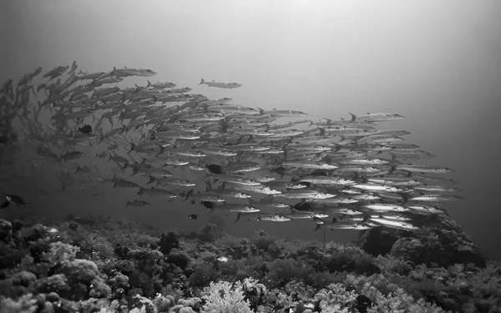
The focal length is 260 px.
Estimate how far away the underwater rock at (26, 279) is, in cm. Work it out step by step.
Edges: (13, 278), (36, 278)
Real span: about 37.7 cm
Apparent span = 36 - 13 = 23 px
Depth = focal length * real span / apparent span = 260 * 37.7 / 23 = 426.2 cm
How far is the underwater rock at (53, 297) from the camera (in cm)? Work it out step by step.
Edges: (45, 297), (60, 297)
Real span: about 22.6 cm
Apparent span = 60 - 45 = 15 px
Depth = focal length * real span / apparent span = 260 * 22.6 / 15 = 391.7 cm
